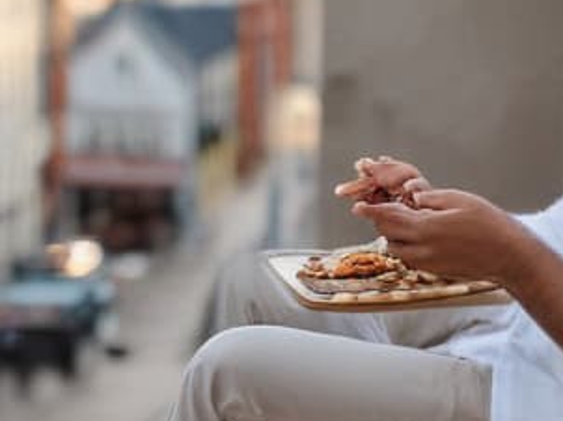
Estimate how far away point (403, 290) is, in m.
2.303
